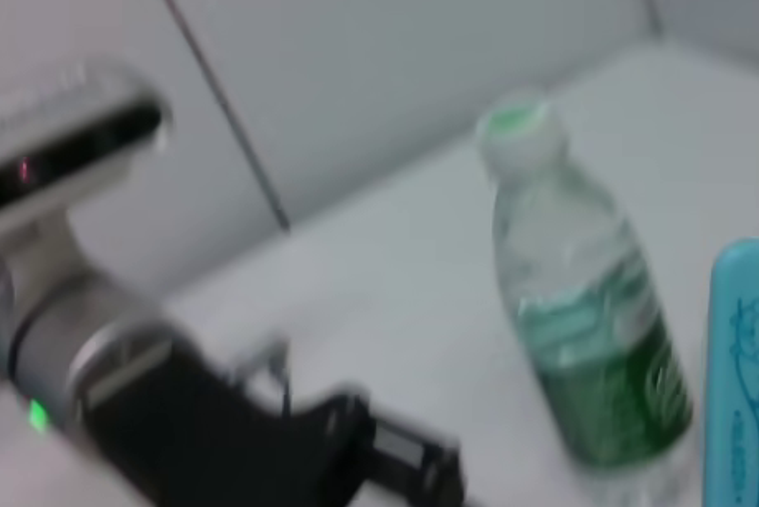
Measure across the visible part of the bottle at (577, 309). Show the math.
Real size ≈ 5.9 cm
Opposite edges: (515, 336), (650, 278)
Apparent size = √((650 − 515)² + (336 − 278)²) = 147 px
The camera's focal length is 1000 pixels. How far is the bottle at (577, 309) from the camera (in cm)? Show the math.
Distance from the camera = focal length × real size / apparent size = 1000 × 5.9 / 147 = 40.1 cm
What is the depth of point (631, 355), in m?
0.388
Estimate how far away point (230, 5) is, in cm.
76.0
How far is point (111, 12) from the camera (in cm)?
72.9
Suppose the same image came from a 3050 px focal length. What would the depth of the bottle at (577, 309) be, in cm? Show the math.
Distance from the camera = focal length × real size / apparent size = 3050 × 5.9 / 147 = 122.4 cm
